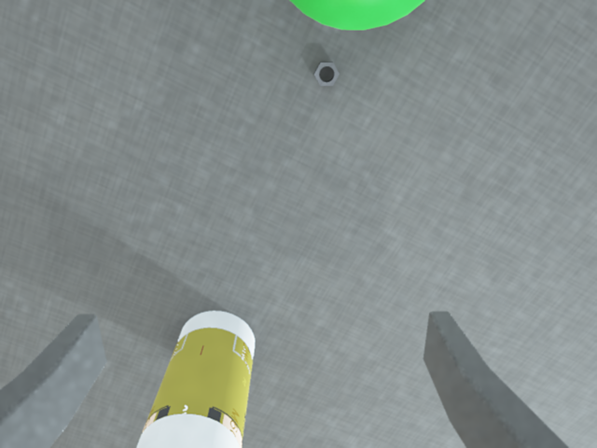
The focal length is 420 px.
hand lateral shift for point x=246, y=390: 1.5 centimeters left.
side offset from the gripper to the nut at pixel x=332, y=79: 2.6 centimeters right.
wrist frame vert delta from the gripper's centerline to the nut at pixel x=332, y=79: 6.9 centimeters up.
